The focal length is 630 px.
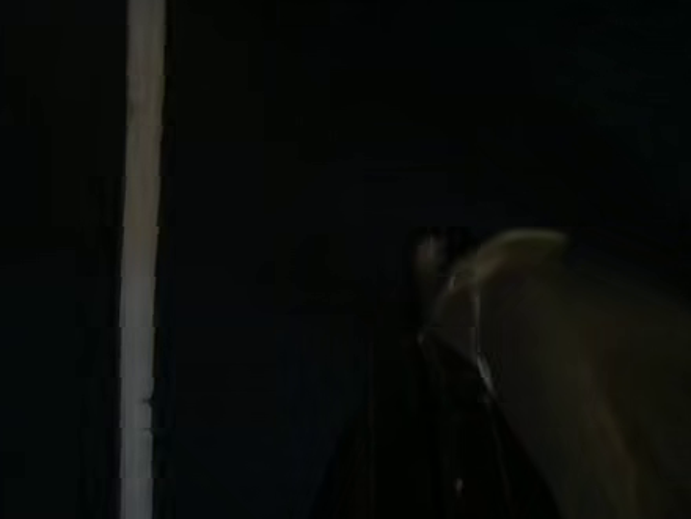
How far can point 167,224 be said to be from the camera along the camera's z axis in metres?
0.595

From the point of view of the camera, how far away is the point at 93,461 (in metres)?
0.598

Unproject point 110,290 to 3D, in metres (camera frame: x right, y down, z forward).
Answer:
(-0.217, 0.029, 0.593)

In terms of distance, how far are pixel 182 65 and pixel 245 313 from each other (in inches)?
9.19

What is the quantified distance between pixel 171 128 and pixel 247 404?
10.49 inches

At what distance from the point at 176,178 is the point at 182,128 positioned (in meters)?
0.046

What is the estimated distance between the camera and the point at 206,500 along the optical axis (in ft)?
1.982

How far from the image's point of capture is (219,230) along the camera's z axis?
0.598 meters

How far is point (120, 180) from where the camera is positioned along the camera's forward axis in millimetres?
590

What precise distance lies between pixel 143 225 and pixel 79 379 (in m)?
0.157

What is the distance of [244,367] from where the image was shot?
600mm

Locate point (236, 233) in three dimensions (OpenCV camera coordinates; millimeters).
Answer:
(-101, -24, 598)

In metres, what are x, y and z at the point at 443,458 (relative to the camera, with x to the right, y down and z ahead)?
(0.012, 0.024, 0.073)

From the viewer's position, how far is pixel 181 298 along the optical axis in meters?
0.597

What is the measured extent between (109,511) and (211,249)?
272 mm

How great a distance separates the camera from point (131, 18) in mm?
585

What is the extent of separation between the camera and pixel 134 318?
59.6cm

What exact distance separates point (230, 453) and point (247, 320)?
0.430 ft
